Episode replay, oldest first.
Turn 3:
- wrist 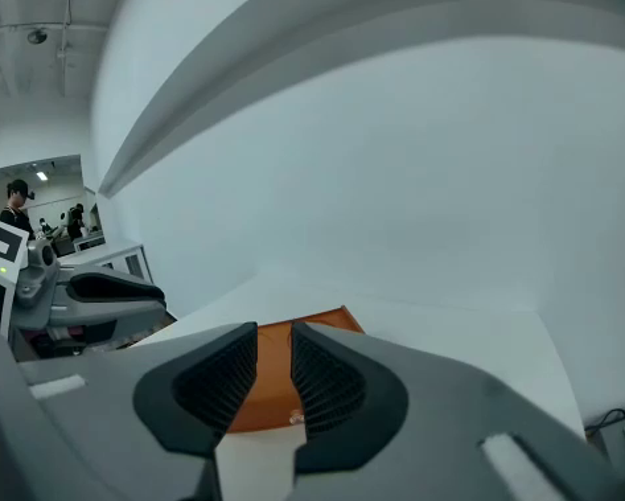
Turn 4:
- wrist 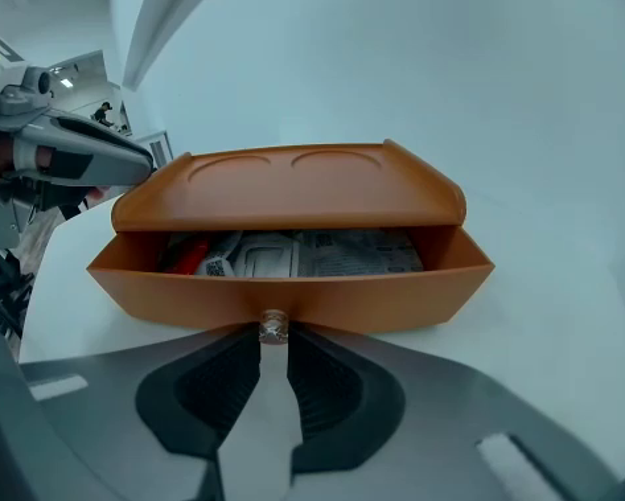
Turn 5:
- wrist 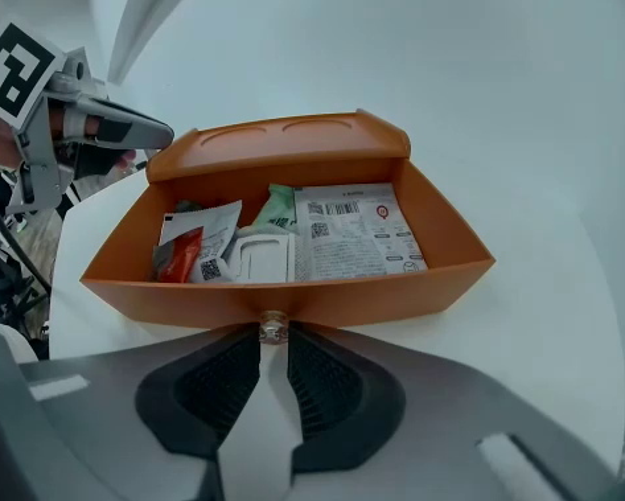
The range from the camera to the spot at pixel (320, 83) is 38.4 centimeters.
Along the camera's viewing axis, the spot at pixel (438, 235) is 14.7 centimeters out.
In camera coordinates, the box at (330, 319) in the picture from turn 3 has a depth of 33.6 centimeters.
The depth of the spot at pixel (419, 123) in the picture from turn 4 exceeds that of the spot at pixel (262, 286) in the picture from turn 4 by 20.1 centimeters.
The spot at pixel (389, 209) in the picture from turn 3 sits 42.0 centimeters from the camera.
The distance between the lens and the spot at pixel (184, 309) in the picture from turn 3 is 131.2 centimeters.
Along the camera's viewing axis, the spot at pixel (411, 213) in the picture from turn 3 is 40.0 centimeters out.
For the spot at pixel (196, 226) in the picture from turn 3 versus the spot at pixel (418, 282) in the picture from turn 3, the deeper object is the spot at pixel (196, 226) in the picture from turn 3.
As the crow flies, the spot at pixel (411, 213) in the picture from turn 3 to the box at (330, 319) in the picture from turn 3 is 26.6 centimeters.
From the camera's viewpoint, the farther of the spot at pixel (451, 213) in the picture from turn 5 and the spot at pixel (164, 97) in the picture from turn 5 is the spot at pixel (164, 97) in the picture from turn 5.
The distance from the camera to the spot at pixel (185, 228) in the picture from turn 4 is 11.2 centimeters.
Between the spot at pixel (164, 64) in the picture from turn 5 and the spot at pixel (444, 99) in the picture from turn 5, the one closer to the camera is the spot at pixel (444, 99) in the picture from turn 5.
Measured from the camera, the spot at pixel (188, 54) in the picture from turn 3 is 31.1 centimeters away.
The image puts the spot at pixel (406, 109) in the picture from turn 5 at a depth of 32.8 centimeters.
